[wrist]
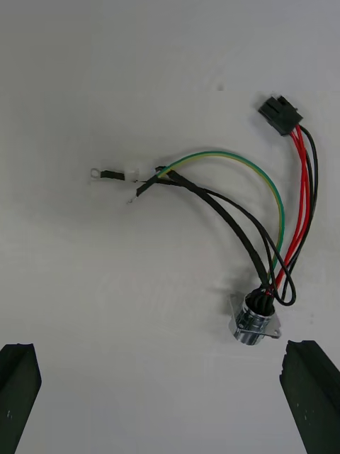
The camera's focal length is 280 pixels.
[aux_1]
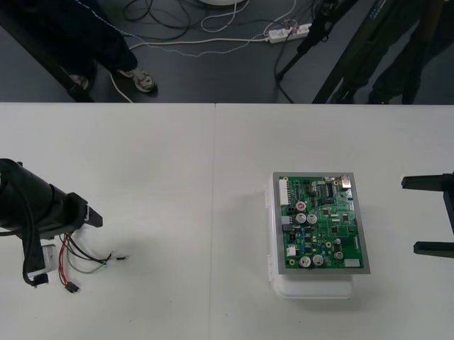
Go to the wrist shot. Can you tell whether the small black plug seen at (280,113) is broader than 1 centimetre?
yep

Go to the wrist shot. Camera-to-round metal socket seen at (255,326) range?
20.1 centimetres

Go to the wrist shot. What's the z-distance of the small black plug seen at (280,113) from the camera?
18.7 centimetres

